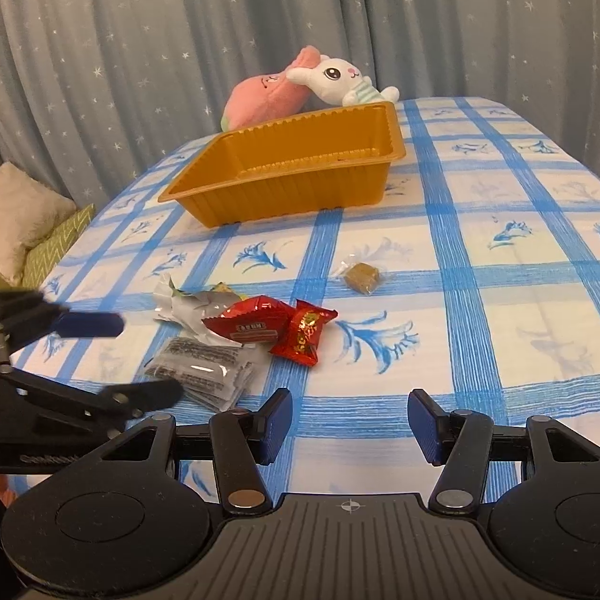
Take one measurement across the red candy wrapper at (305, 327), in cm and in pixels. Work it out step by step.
Real size ≈ 3.8 cm
Opposite edges: (292, 360), (315, 306)
Size in pixels = √((315 − 292)² + (360 − 306)²) = 59 px
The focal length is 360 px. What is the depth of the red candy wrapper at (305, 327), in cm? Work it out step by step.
Distance from the camera = focal length × real size / size in pixels = 360 × 3.8 / 59 = 23.2 cm
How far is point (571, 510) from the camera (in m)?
0.05
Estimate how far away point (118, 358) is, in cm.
25.7
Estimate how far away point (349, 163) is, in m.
0.30
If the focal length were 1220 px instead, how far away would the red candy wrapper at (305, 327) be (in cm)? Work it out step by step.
Distance from the camera = focal length × real size / size in pixels = 1220 × 3.8 / 59 = 78.6 cm
